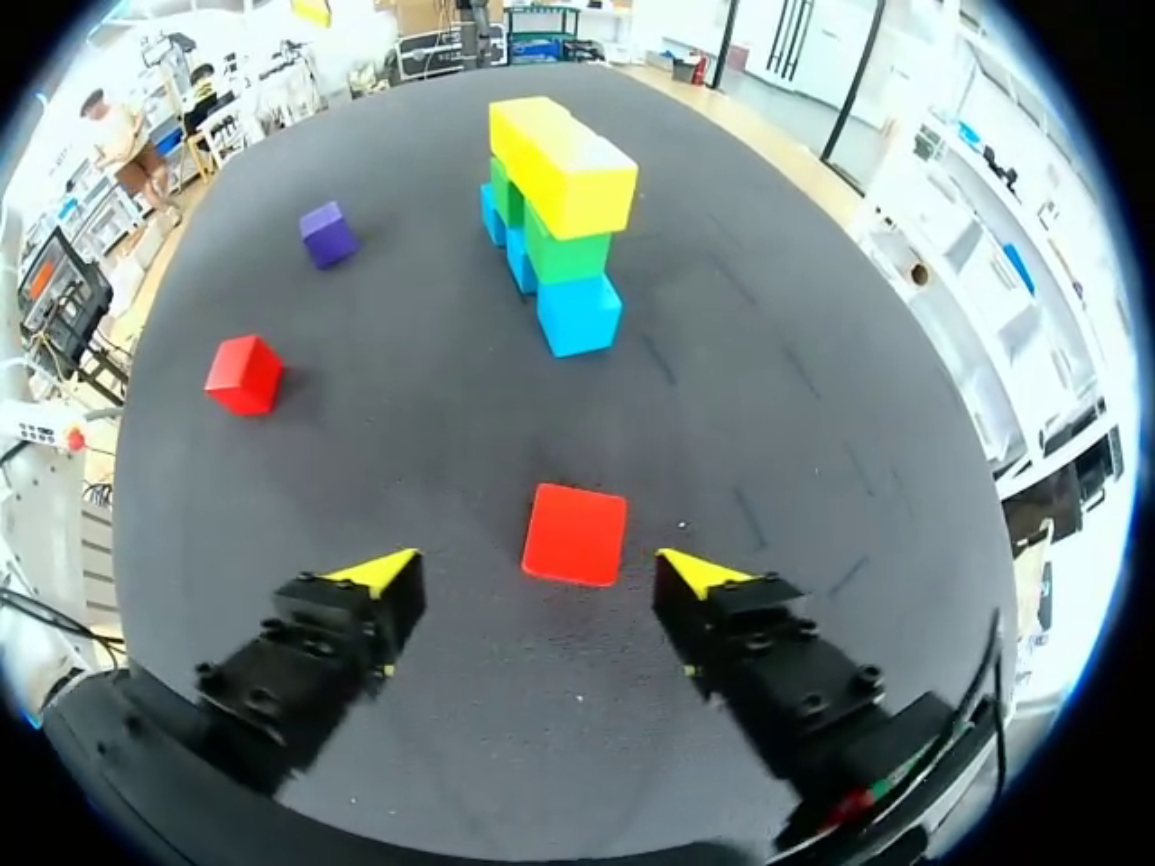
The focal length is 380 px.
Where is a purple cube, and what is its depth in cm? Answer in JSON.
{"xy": [327, 235], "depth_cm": 18.7}
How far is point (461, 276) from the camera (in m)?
0.201
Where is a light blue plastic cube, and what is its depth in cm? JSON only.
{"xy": [580, 314], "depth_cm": 15.9}
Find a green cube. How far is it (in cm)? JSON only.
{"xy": [560, 260], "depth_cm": 14.6}
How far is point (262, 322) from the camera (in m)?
0.186
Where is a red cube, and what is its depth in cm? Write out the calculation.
Pixel: (574, 536)
Opposite edges: (528, 527), (620, 545)
Size in the image = sqrt((620 - 528)^2 + (545 - 527)^2) = 94 px
True size ≈ 3.0 cm
Depth = focal length * true size / size in the image = 380 * 3.0 / 94 = 12.1 cm
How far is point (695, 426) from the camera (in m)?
0.167
